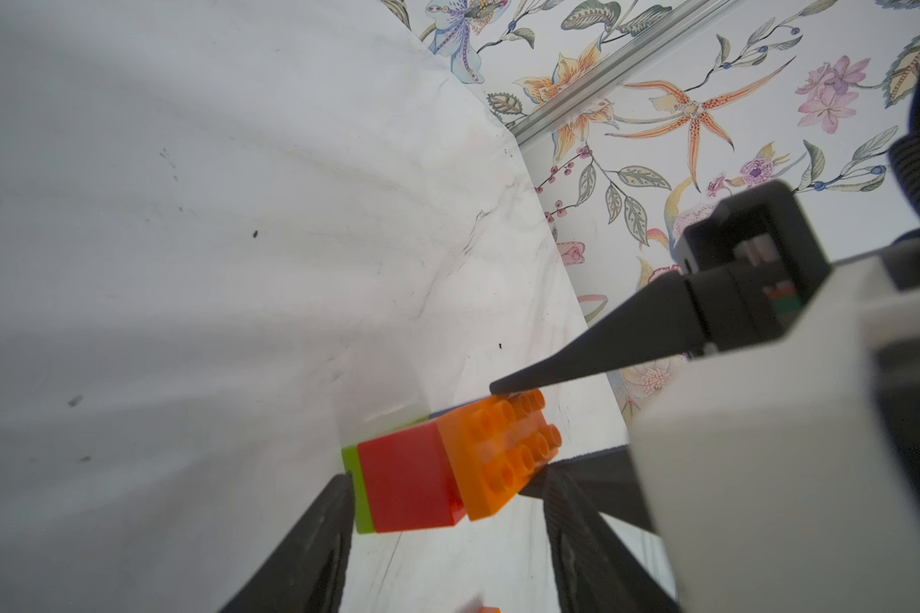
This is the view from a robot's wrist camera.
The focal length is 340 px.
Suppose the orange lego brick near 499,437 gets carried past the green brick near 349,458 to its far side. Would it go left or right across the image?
left
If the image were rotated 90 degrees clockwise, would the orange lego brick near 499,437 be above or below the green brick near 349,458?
below
